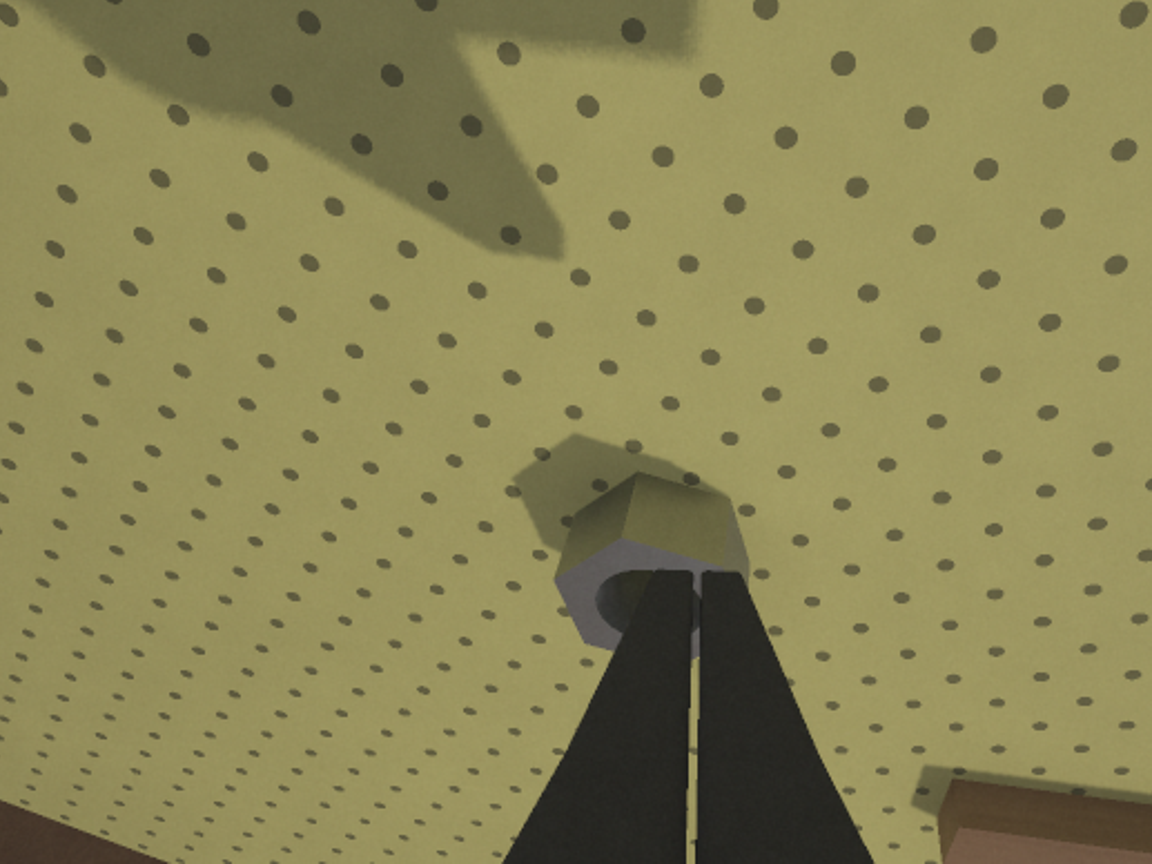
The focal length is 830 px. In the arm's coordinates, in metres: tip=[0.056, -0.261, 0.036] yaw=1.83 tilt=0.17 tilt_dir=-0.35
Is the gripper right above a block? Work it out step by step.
Block: at (1061, 829)
Going straight down, the gripper lands at: (727, 373)
Gap right in the image ~ 0.100 m
Gap up in the image ~ -0.142 m
Image right, in the arm's axes = (cos(yaw), sin(yaw)) = (cos(1.83), sin(1.83)) = (-0.256, 0.967)
Image up, in the arm's axes = (-sin(yaw), cos(yaw)) = (-0.967, -0.256)
Move = gap right * image right + gap up * image up = 0.100 * (-0.256, 0.967) + (-0.142) * (-0.967, -0.256) = (0.112, 0.133) m
Target = tip + move = (0.056, -0.261) + (0.112, 0.133) = (0.168, -0.128) m
Length of the move = sqrt(0.112**2 + 0.133**2) = 0.174 m
Lined up (within 0.02 m)? 0.174 >= 0.02, so no
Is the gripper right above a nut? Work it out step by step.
Nut: at (642, 540)
Going straight down, the gripper lands at: (727, 373)
Gap right in the image ~ -0.015 m
Gap up in the image ~ -0.031 m
Image right, in the arm's axes = (cos(yaw), sin(yaw)) = (cos(1.83), sin(1.83)) = (-0.256, 0.967)
Image up, in the arm's axes = (-sin(yaw), cos(yaw)) = (-0.967, -0.256)
Move = gap right * image right + gap up * image up = -0.015 * (-0.256, 0.967) + (-0.031) * (-0.967, -0.256) = (0.034, -0.007) m
Target = tip + move = (0.056, -0.261) + (0.034, -0.007) = (0.090, -0.268) m
Length of the move = sqrt(0.034**2 + (-0.007)**2) = 0.035 m
Lined up (within 0.02 m)? 0.035 >= 0.02, so no
